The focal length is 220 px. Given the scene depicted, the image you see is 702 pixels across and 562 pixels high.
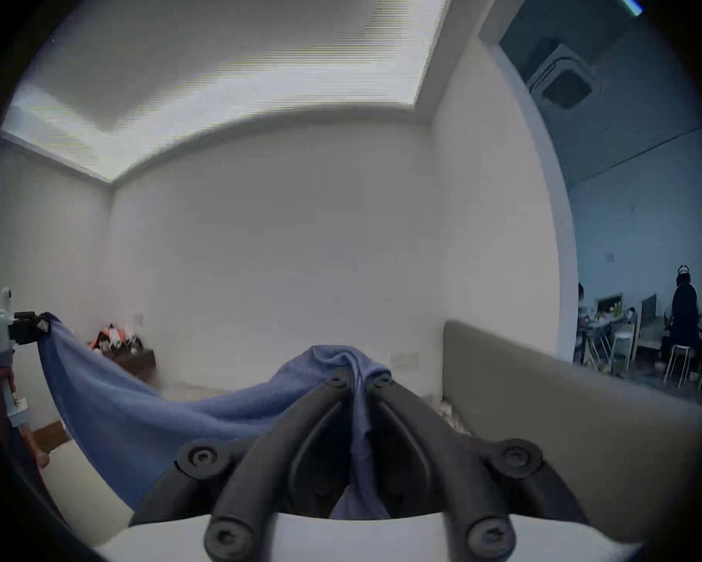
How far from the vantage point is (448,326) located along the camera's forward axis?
1.206 meters

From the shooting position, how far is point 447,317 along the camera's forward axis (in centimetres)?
128.9

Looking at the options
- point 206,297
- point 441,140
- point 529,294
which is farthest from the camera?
point 206,297

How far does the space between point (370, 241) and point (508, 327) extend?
887 millimetres

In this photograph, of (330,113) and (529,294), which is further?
(330,113)

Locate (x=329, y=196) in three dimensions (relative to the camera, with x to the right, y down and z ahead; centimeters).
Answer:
(-13.7, -53.2, 130.9)

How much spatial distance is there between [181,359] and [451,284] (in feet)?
6.631

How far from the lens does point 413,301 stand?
1296 millimetres

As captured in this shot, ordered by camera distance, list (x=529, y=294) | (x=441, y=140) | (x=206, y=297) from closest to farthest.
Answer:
(x=529, y=294), (x=441, y=140), (x=206, y=297)

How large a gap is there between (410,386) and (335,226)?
1.116m

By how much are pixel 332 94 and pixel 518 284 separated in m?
1.539

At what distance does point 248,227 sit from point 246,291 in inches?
16.45

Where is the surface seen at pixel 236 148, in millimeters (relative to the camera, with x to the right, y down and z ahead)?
(-879, -999, 1318)

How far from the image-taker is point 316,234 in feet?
4.288

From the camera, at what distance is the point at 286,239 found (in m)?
1.308

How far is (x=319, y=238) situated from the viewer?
1307mm

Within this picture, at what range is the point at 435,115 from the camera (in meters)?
1.162

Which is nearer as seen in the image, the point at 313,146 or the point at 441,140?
the point at 441,140

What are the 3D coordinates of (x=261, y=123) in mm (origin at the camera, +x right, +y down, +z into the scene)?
(-644, -1106, 1210)

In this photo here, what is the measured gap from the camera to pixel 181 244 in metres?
1.315

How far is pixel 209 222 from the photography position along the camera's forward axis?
131.5 centimetres

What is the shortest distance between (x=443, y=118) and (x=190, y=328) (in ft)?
7.387
